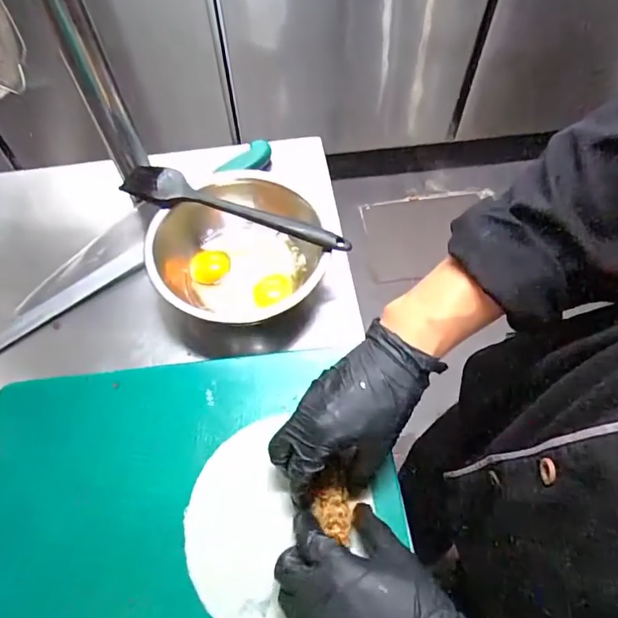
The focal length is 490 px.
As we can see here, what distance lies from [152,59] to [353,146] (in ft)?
2.636

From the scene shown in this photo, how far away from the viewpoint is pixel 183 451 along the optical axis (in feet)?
1.494

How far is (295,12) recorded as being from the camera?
1409 mm

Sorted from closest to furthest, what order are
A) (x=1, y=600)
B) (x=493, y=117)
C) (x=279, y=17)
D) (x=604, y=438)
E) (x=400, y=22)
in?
(x=604, y=438), (x=1, y=600), (x=400, y=22), (x=279, y=17), (x=493, y=117)

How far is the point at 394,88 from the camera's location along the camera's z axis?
1.454 meters

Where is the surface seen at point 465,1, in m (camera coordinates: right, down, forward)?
(0.401, -0.790, 1.267)

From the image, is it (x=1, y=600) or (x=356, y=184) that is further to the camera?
(x=356, y=184)

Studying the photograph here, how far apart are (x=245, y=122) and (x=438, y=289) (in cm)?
160.3

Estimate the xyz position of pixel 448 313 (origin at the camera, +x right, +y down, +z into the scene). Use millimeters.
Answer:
(98, 3, 346)

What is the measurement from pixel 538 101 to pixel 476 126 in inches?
8.48

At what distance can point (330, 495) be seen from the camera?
38.9 cm

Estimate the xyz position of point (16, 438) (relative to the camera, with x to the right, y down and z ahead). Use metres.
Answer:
(-0.261, 0.115, 0.441)

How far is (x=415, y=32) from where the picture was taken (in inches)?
50.84

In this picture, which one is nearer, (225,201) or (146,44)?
(225,201)

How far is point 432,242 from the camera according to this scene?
1842 mm

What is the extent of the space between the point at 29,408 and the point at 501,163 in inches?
69.94

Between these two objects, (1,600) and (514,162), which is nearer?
(1,600)

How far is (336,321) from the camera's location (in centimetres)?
51.3

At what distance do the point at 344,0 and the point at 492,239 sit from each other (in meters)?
1.335

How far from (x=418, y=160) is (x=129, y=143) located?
1358 mm

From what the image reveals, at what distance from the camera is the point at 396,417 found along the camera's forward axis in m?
0.351

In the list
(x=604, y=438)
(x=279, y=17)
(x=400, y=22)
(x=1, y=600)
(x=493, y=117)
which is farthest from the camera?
(x=493, y=117)

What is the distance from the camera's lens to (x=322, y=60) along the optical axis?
161.5 cm
